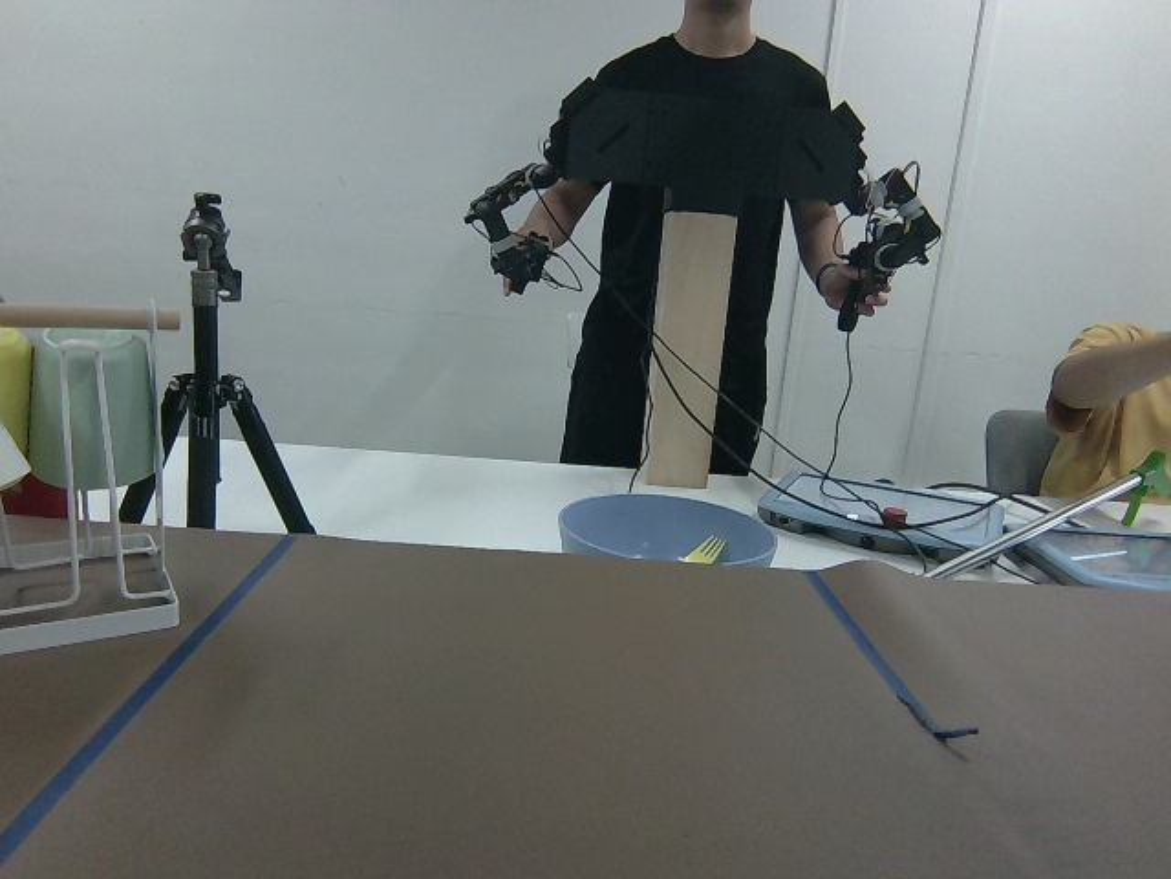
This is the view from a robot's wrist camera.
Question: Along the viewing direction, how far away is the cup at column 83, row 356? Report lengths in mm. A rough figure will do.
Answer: approximately 473 mm

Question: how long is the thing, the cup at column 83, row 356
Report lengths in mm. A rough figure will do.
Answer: approximately 92 mm

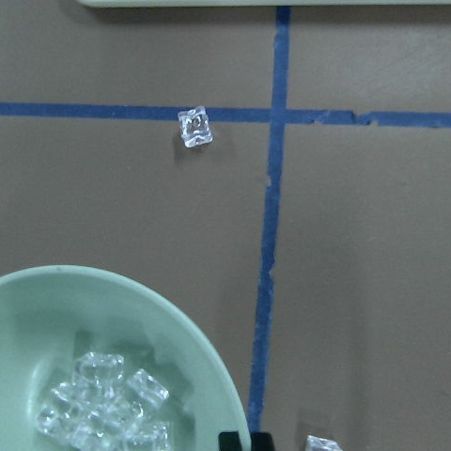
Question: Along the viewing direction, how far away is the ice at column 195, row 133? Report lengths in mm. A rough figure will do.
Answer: approximately 287 mm

